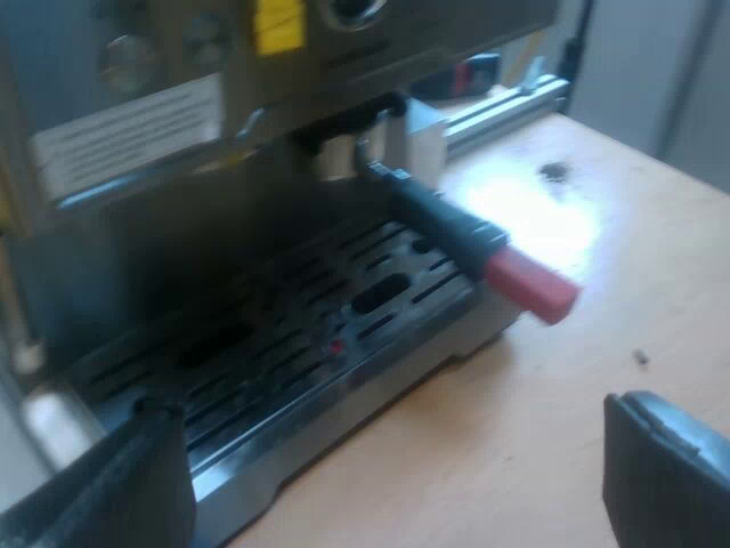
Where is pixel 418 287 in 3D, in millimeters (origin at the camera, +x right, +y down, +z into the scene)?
(31, -3, 484)

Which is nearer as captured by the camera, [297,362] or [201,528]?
[201,528]

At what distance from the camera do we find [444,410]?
18.72 inches

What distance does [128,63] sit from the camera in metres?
0.237

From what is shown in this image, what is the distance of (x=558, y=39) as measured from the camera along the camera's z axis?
4.024 ft

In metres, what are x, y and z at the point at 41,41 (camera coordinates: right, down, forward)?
(-0.103, -0.077, 0.215)

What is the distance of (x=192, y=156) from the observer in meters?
0.272

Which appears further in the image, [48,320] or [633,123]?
[633,123]

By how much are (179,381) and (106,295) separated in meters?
0.066

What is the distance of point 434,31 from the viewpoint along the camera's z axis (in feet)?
1.085

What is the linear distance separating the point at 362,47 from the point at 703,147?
1253 millimetres

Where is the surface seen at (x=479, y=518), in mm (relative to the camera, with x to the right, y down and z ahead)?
(63, 136, 417)

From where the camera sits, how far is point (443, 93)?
811 mm

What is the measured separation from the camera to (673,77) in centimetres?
133.1

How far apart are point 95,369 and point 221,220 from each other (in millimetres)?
119

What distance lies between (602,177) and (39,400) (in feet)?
1.805

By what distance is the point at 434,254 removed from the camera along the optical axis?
0.511 metres

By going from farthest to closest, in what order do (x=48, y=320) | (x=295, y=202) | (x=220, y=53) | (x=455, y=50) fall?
1. (x=295, y=202)
2. (x=48, y=320)
3. (x=455, y=50)
4. (x=220, y=53)

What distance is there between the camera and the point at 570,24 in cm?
118.8

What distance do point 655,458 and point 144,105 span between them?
0.696 feet

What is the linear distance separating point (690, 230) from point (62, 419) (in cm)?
54.5

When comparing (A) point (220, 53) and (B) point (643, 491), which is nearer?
(B) point (643, 491)

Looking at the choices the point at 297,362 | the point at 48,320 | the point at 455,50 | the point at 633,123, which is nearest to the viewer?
the point at 455,50
